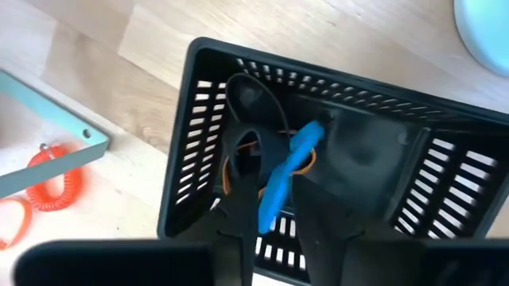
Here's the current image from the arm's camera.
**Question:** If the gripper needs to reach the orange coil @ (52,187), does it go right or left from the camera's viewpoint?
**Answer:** left

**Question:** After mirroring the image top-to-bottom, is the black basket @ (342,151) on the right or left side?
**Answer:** right

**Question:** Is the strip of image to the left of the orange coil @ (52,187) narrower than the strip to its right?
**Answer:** yes

